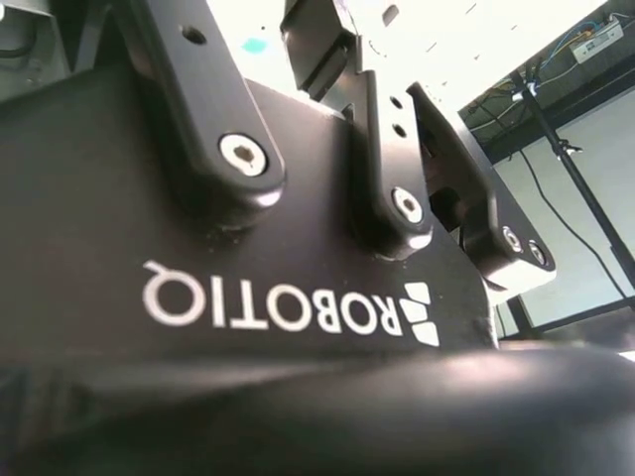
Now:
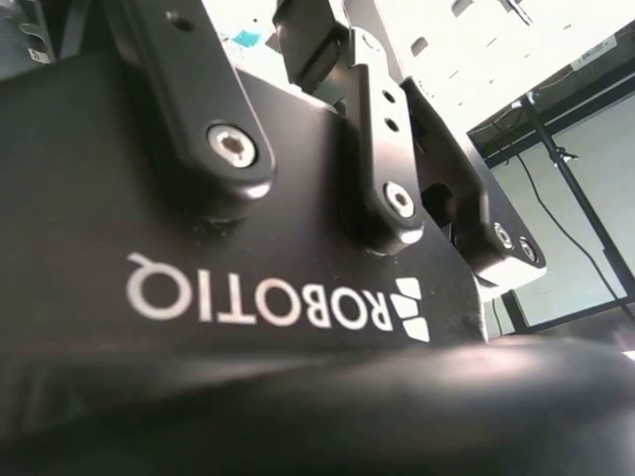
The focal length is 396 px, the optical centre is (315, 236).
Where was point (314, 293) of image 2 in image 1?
moved
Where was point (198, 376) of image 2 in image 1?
moved
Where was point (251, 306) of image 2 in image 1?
moved
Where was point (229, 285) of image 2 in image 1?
moved
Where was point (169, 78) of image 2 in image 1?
moved
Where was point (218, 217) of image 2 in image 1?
moved
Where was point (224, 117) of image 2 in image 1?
moved
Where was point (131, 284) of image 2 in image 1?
moved
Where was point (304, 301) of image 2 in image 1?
moved
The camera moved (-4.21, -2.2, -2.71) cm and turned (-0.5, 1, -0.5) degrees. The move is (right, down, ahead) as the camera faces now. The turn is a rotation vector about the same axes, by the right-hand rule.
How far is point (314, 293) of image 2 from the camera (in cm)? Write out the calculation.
In image 1: it moved, so can't triangulate
Depth ≈ 7.3 cm
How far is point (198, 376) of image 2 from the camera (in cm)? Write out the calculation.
In image 1: it moved, so can't triangulate
Depth ≈ 5.5 cm
